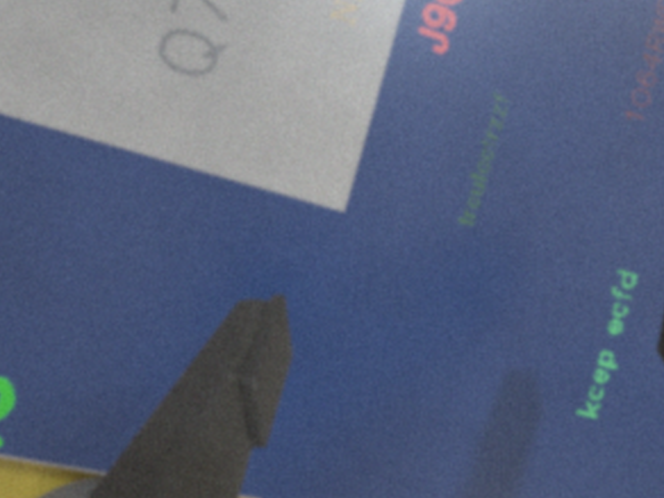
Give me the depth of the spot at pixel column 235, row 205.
approx. 0.128 m
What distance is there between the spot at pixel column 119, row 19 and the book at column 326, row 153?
approx. 0.048 m
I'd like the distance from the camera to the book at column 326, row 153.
approx. 0.129 m
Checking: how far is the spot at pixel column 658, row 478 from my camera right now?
approx. 0.142 m
